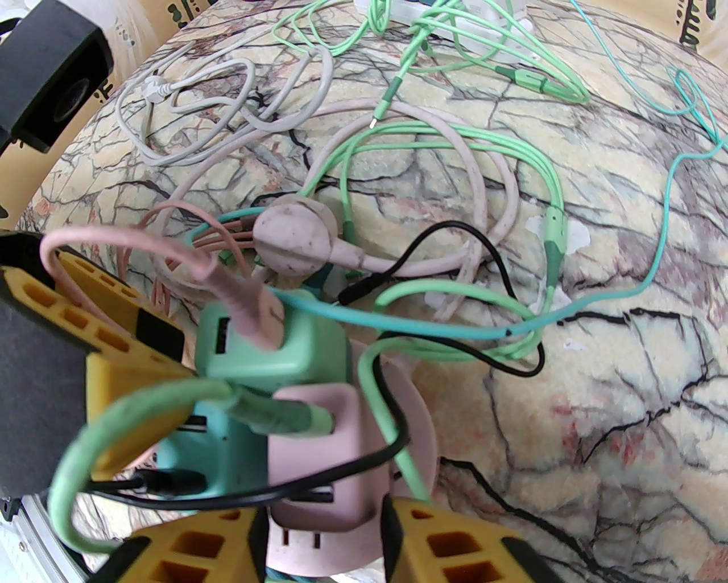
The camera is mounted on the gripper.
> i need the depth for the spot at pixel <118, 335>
The depth is 9.2 cm.
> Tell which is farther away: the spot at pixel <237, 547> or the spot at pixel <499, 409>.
That's the spot at pixel <499, 409>.
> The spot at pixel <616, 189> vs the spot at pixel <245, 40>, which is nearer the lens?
Looks like the spot at pixel <616, 189>.
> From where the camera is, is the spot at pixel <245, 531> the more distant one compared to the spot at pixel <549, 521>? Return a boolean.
false
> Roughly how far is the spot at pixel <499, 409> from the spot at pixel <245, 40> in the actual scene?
About 43.0 cm, straight-line.
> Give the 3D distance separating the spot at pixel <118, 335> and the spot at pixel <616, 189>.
I get 24.3 cm.
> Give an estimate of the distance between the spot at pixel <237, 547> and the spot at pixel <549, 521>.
roughly 13.3 cm
